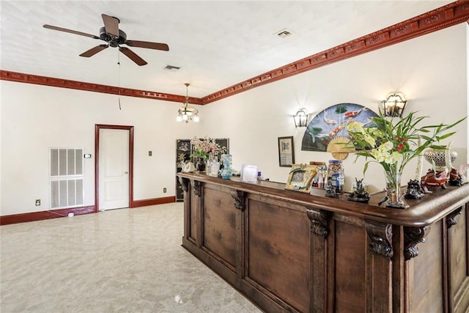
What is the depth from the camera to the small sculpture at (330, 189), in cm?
168.7
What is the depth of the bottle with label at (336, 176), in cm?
175.9
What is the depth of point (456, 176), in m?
2.19
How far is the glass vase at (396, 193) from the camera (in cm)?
137.6
